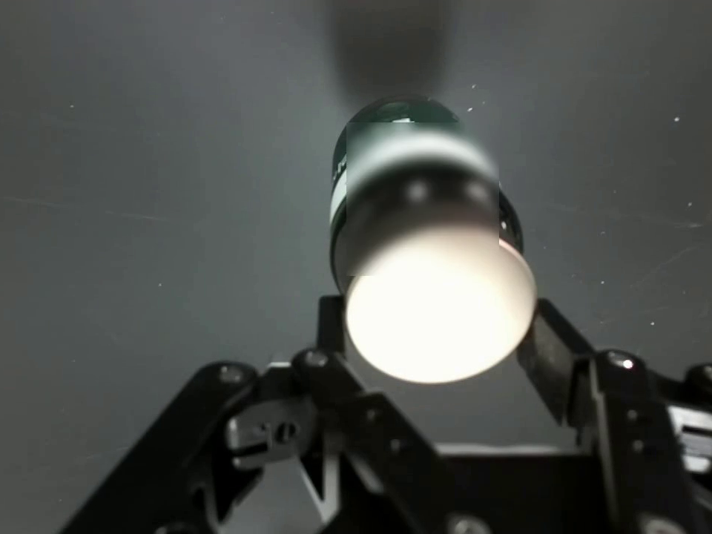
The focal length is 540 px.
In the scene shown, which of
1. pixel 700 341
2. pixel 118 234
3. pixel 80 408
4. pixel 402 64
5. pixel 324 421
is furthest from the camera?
pixel 80 408

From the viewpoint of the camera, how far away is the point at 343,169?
0.673 feet

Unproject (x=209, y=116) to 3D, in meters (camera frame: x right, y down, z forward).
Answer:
(-0.090, -0.092, 0.331)

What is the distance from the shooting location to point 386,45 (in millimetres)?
310

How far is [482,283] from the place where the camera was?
15.3cm

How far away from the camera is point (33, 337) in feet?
1.38

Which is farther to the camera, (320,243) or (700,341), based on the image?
(700,341)

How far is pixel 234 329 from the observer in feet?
1.36

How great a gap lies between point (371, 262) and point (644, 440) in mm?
79

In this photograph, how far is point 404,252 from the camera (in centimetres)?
14.9

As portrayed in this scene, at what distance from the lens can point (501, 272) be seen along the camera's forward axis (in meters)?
0.15

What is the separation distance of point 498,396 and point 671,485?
1.244ft

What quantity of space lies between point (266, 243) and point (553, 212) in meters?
0.19

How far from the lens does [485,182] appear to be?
17.3cm

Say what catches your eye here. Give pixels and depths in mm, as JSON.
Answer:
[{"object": "cap", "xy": [440, 319], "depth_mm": 158}]

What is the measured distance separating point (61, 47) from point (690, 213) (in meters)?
0.40

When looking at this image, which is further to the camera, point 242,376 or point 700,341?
point 700,341

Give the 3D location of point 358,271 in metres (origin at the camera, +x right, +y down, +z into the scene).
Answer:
(0.001, 0.001, 0.152)
